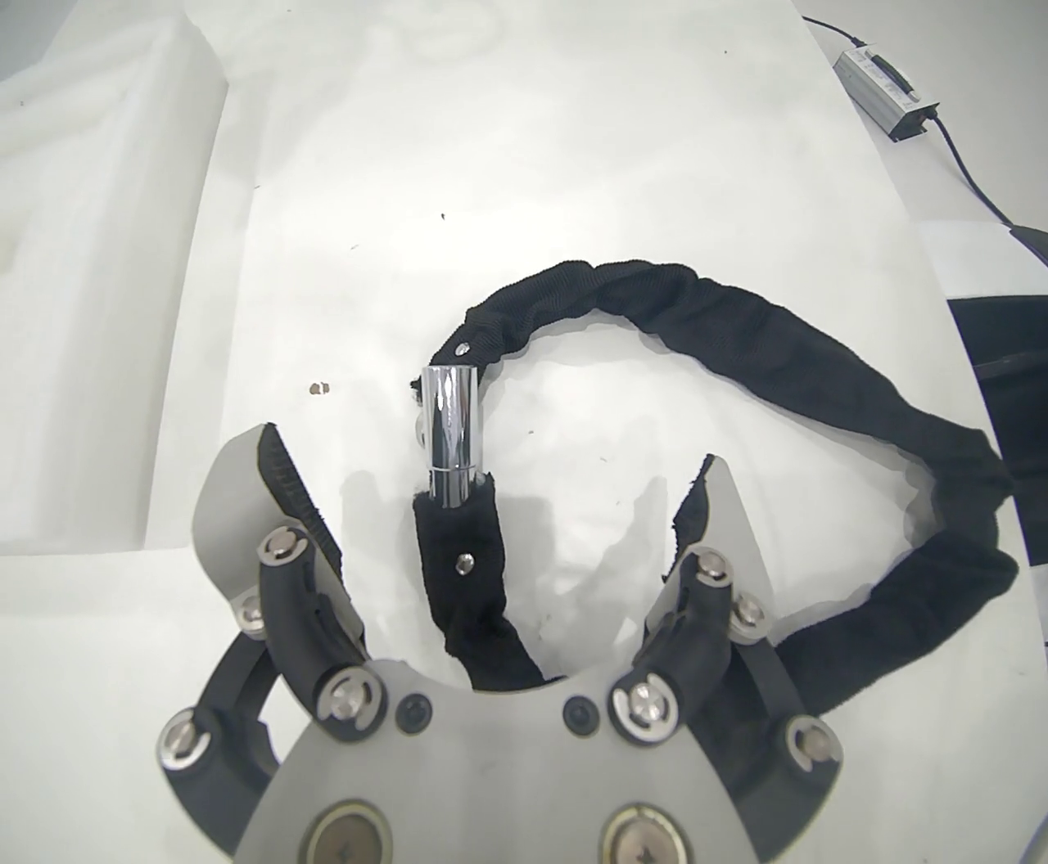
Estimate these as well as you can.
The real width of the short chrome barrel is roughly 20 millimeters.
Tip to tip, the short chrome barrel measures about 47 millimeters.
